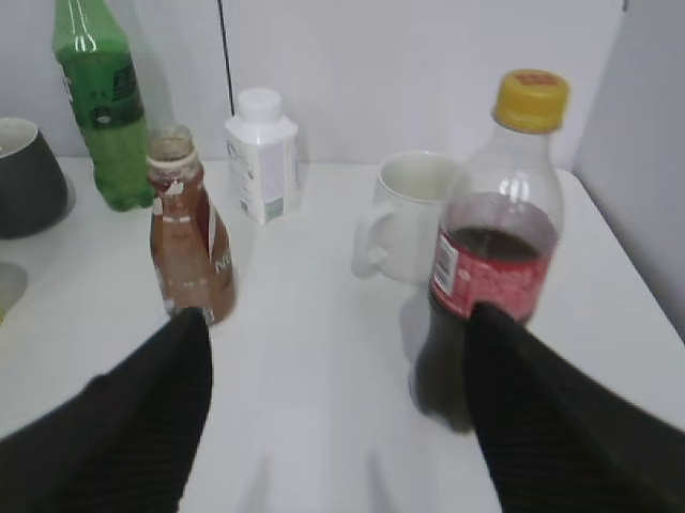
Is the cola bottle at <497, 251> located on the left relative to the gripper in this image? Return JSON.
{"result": false}
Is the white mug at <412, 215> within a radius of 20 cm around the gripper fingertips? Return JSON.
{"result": false}
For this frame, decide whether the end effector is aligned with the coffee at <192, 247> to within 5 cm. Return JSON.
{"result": false}
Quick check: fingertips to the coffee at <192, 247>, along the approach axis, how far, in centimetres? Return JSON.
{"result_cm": 21.9}
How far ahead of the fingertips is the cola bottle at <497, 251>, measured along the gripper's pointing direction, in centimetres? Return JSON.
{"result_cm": 12.8}
